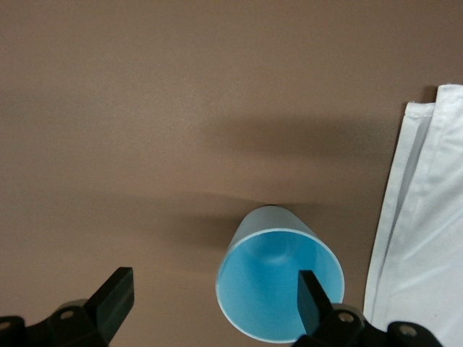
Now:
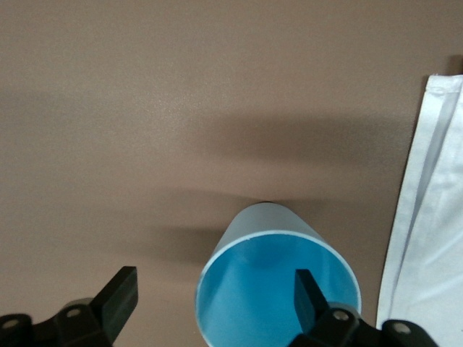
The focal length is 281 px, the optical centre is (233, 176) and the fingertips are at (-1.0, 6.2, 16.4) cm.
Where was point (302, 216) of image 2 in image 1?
[301, 218]
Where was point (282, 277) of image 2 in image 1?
[283, 268]
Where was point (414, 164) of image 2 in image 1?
[395, 175]
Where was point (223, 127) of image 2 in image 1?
[229, 127]
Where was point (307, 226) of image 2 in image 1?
[305, 226]
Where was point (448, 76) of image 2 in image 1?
[422, 103]
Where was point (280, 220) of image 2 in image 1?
[283, 220]
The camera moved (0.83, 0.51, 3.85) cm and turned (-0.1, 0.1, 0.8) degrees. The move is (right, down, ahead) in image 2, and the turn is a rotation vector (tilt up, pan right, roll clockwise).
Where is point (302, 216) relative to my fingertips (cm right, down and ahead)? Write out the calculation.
In image 1: (301, 218)
Lens distortion: small
Corrected for the turn = (301, 218) rotated by (0.1, -0.1, -0.8) degrees = (301, 217)
Disparity in x = 301 - 302 = -1 px, too small to triangulate
Depth ≈ 20.6 cm
Right of the camera = (x - centre x) · depth / focal length = (302 - 233) · 20.6 / 281 = 5.1 cm
Down from the camera = (y - centre y) · depth / focal length = (216 - 176) · 20.6 / 281 = 2.9 cm
From the fingertips = (right, down, depth) - fingertips = (5.1, 2.9, 20.6) - (-1.0, 6.2, 16.4) = (6.1, -3.3, 4.2) cm
Between the fingers? no
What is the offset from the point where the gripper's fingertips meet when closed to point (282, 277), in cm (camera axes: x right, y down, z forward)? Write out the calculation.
In image 1: (283, 268)
Lens distortion: small
Corrected for the turn = (283, 268) rotated by (0.1, -0.1, -0.8) degrees = (284, 267)
Disparity in y = 267 - 277 = -10 px
Pixels from centre = 267 - 176 = 91 px
Depth = (focal length · move down - pixels from centre · move ahead) / disparity = (281 · 0.51 - 91 · 3.85) / (-10) = (143.31 - 350.35) / (-10) = -207.04 / (-10) = 20.7 cm
Right of the camera = (x - centre x) · depth / focal length = (282 - 233) · 20.7 / 281 = 3.6 cm
Down from the camera = (y - centre y) · depth / focal length = (277 - 176) · 20.7 / 281 = 7.4 cm
From the fingertips = (right, down, depth) - fingertips = (3.6, 7.4, 20.7) - (-1.0, 6.2, 16.4) = (4.6, 1.2, 4.3) cm
Between the fingers? no
